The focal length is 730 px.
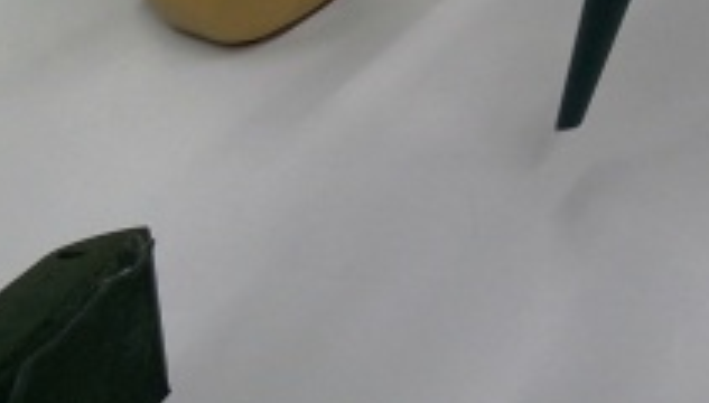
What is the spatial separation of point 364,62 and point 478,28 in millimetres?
44

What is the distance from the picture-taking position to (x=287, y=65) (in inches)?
9.89

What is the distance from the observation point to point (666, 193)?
209 mm

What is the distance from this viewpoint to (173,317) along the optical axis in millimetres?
189

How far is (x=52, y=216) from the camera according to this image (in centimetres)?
21.3

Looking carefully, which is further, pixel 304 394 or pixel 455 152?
pixel 455 152

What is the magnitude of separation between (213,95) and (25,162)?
0.06 m

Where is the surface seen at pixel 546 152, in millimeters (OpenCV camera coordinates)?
(59, -15, 221)

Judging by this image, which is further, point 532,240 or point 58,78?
point 58,78

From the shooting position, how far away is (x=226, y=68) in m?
0.25

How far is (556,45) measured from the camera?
10.00 inches

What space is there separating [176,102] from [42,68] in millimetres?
50

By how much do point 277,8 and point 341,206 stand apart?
7.8 cm

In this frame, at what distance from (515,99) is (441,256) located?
0.07m

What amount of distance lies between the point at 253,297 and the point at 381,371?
0.130ft

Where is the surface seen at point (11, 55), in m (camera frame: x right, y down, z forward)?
(-0.113, -0.048, 0.259)

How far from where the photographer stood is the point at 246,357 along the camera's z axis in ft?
0.59

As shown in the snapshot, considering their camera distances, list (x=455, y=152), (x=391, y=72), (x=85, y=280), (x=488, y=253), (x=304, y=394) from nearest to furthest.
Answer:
(x=85, y=280) < (x=304, y=394) < (x=488, y=253) < (x=455, y=152) < (x=391, y=72)

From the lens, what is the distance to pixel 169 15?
0.25 meters

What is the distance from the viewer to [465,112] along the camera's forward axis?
233 mm

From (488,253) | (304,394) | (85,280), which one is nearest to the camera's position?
(85,280)

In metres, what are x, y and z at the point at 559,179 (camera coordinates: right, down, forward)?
(0.061, -0.007, 0.214)
